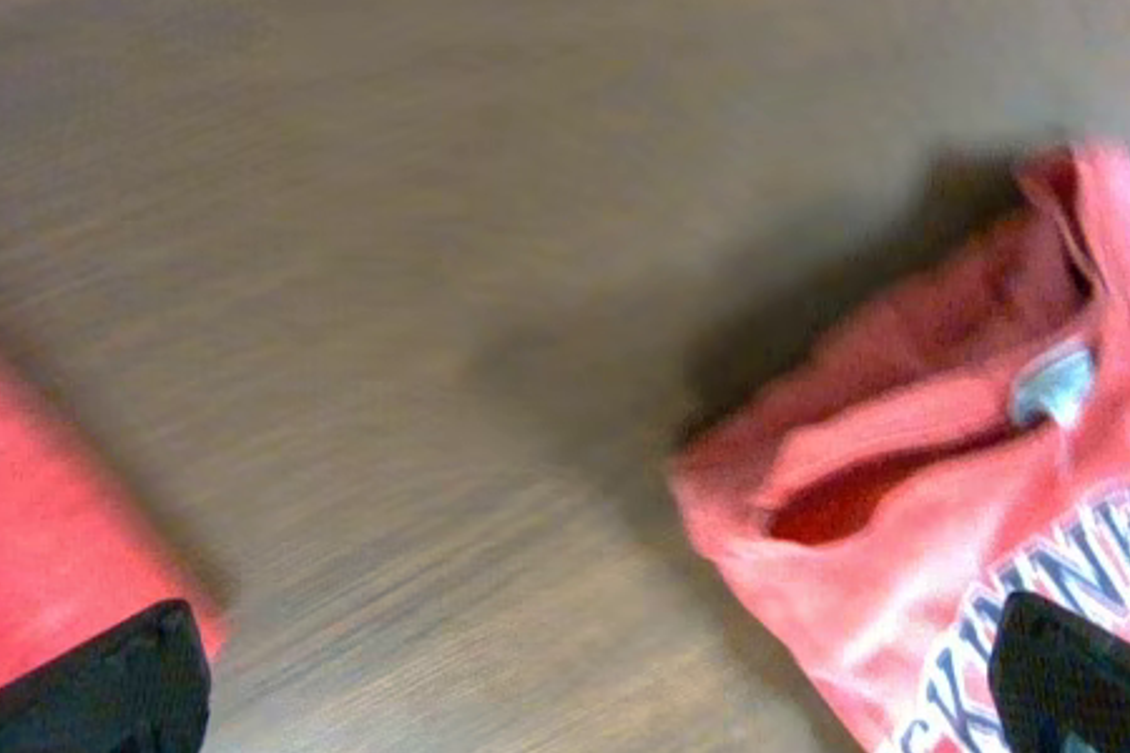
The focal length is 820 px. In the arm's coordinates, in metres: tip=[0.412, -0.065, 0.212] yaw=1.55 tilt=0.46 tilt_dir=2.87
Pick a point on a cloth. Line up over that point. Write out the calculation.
Cloth: pixel (990, 453)
Where the gripper would land: (531, 429)
Error right in the picture ~ 0.144 m
Error up in the picture ~ 0.001 m
Picture right, in the arm's axes = (cos(yaw), sin(yaw)) = (cos(1.55), sin(1.55)) = (0.021, 1.000)
Picture up, in the arm's axes = (-sin(yaw), cos(yaw)) = (-1.000, 0.021)
Move = error right * picture right + error up * picture up = 0.144 * (0.021, 1.000) + 0.001 * (-1.000, 0.021) = (0.002, 0.144) m
New position = tip + move = (0.412, -0.065) + (0.002, 0.144) = (0.414, 0.079) m
Distance to move = sqrt(0.002**2 + 0.144**2) = 0.144 m
Lined up before the move (within 0.02 m)? 0.144 >= 0.02, so no
